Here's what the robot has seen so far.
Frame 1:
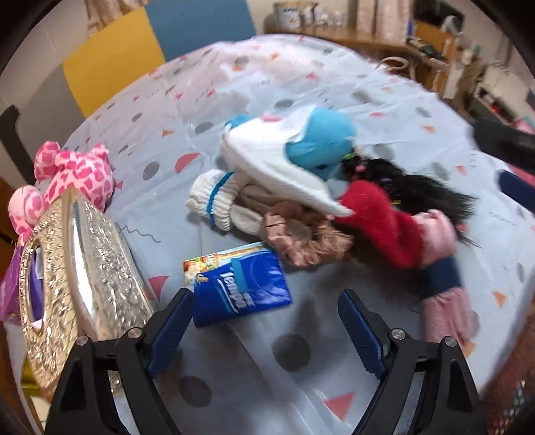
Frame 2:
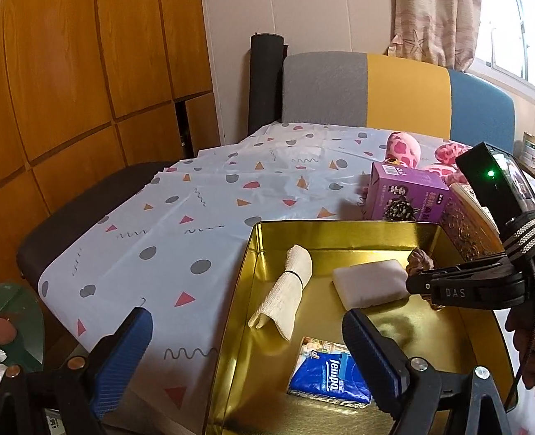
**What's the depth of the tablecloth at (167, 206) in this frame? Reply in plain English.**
The distance from the camera to the tablecloth at (167, 206) is 0.513 m.

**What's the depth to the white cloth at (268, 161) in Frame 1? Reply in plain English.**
The camera's distance to the white cloth at (268, 161) in Frame 1 comes out to 0.140 m.

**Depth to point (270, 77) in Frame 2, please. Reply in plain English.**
Point (270, 77) in Frame 2 has a depth from the camera of 1.114 m.

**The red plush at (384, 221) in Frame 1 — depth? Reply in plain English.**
The red plush at (384, 221) in Frame 1 is at a depth of 0.146 m.

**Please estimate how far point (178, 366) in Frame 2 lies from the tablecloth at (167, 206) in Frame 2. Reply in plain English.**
Taking depth into account, point (178, 366) in Frame 2 and the tablecloth at (167, 206) in Frame 2 are 0.367 m apart.

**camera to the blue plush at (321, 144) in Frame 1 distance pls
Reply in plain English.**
The z-distance from the camera to the blue plush at (321, 144) in Frame 1 is 0.150 m.

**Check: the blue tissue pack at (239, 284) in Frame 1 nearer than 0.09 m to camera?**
no

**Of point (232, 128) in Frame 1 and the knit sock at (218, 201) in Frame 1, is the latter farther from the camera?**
no

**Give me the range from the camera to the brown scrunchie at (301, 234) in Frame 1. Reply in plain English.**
The brown scrunchie at (301, 234) in Frame 1 sits 0.152 m from the camera.

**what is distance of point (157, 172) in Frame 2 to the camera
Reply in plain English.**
Point (157, 172) in Frame 2 is at a depth of 0.702 m.

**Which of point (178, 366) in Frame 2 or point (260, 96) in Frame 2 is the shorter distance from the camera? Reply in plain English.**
Looking at point (178, 366) in Frame 2 and point (260, 96) in Frame 2, what sits nearer the lens is point (178, 366) in Frame 2.

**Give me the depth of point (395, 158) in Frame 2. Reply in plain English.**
Point (395, 158) in Frame 2 appears at a camera distance of 0.420 m.

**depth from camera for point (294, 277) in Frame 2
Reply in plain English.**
Point (294, 277) in Frame 2 is at a depth of 0.267 m.

